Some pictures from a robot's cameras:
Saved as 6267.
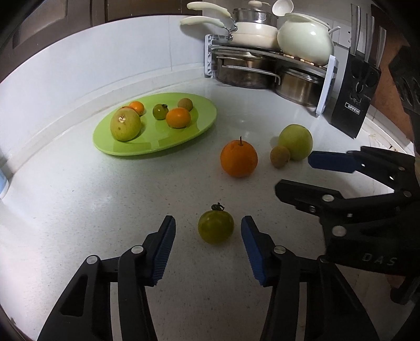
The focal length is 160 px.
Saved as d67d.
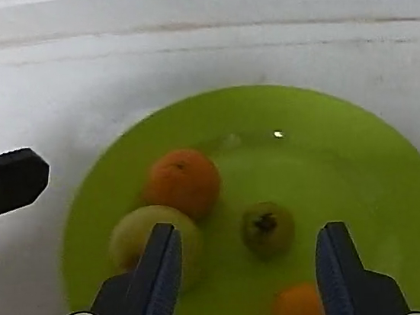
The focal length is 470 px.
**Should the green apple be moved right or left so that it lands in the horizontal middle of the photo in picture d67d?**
right

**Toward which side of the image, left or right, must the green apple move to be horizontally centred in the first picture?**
left

